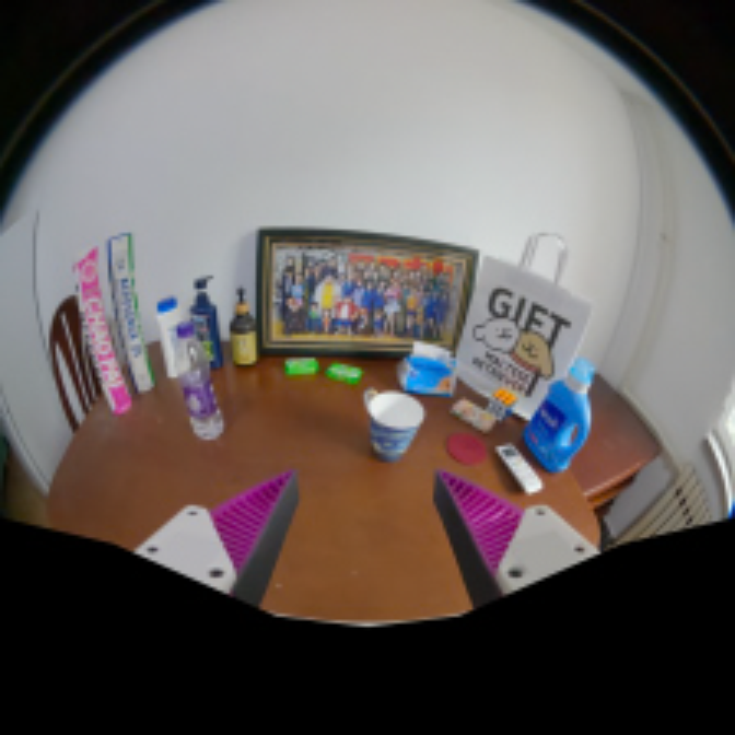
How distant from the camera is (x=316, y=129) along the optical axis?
0.55 m

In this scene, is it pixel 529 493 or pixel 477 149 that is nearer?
pixel 529 493

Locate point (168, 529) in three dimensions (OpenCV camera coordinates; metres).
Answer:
(-0.071, 0.058, 0.069)

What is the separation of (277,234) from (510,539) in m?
0.74

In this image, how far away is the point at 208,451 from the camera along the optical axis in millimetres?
465

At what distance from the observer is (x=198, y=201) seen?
58.6 cm

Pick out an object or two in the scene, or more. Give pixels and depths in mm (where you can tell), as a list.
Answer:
- cup [395, 424]
- table [329, 493]: 440 mm

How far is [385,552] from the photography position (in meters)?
0.36

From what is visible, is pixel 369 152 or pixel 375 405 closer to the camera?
pixel 375 405

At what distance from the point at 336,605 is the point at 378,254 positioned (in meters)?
0.76

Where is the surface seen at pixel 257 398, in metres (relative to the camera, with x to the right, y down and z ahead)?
(-0.254, 0.074, 0.615)

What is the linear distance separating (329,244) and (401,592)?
0.76 m

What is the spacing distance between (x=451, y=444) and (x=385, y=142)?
77.2 centimetres

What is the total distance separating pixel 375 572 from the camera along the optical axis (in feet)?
1.08

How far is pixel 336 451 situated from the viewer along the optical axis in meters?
0.52

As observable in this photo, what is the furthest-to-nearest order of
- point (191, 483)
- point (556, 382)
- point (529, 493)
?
1. point (556, 382)
2. point (529, 493)
3. point (191, 483)

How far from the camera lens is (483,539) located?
80mm

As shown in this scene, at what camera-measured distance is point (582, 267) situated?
2.782 feet
